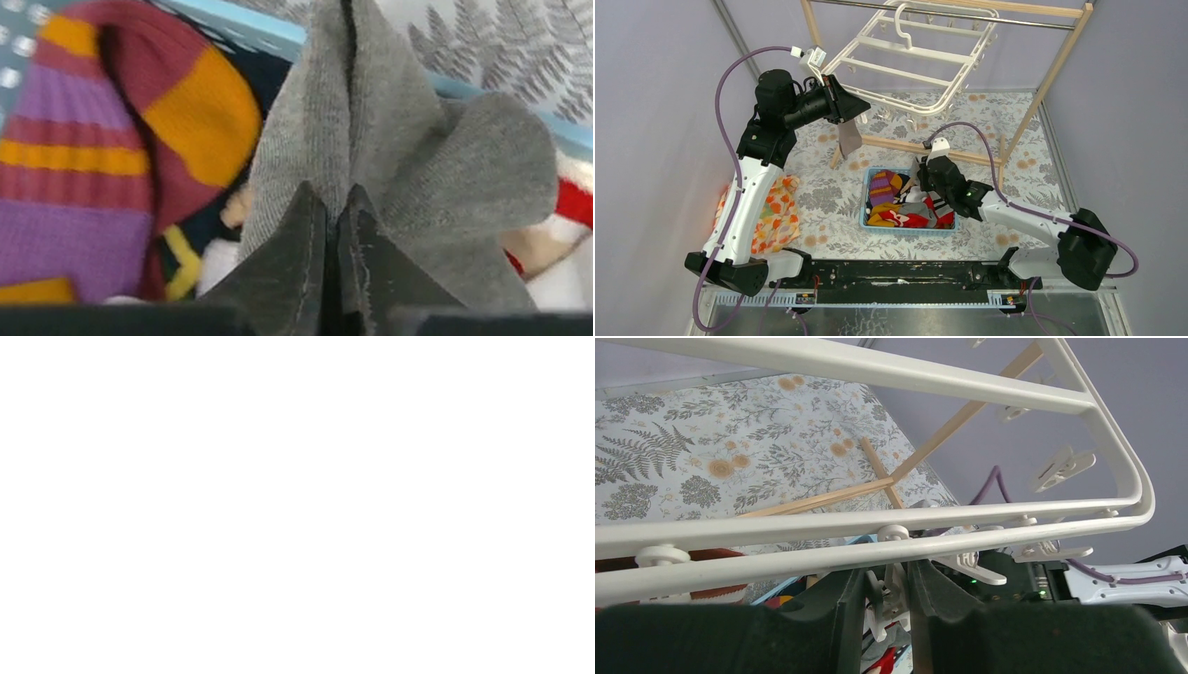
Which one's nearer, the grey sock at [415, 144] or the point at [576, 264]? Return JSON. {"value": "grey sock at [415, 144]"}
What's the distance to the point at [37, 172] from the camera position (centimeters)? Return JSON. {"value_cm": 25.3}
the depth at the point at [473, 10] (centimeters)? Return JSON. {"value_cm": 27.8}
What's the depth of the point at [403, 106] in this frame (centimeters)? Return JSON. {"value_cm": 16.1}
